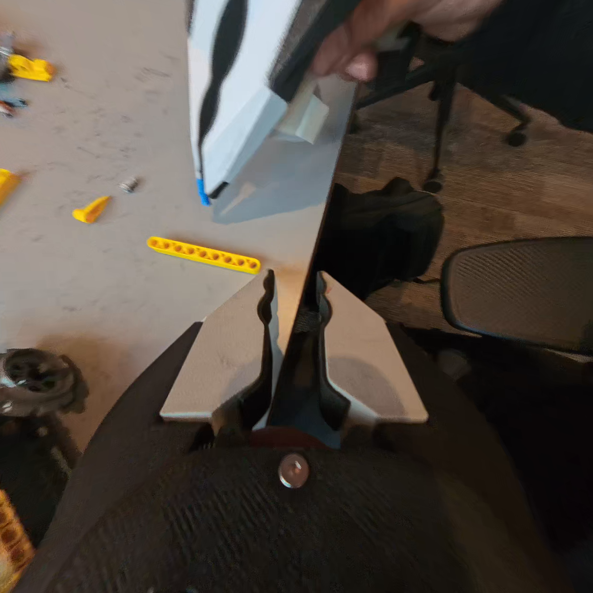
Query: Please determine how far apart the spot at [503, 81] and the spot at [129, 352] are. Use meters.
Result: Looks like 0.292 m.
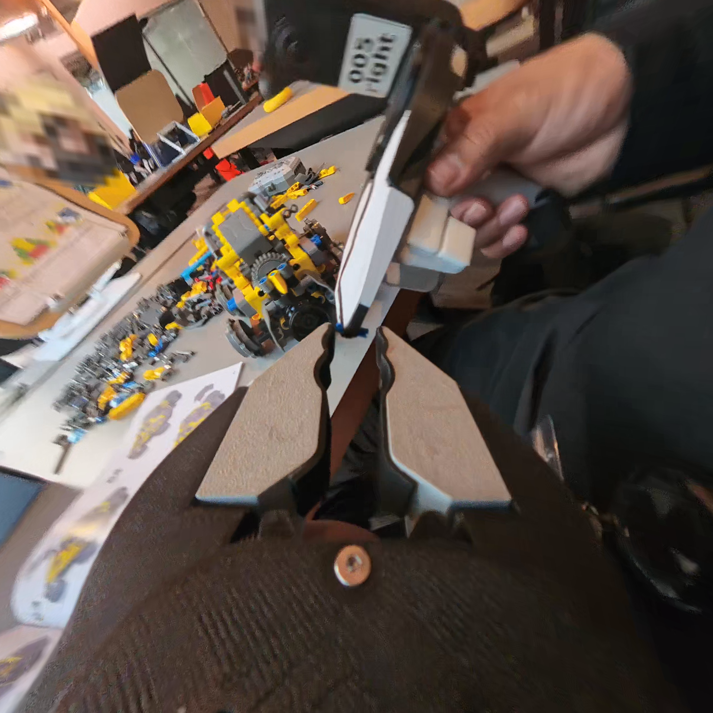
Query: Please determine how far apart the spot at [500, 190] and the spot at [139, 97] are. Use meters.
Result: Looks like 2.235 m.
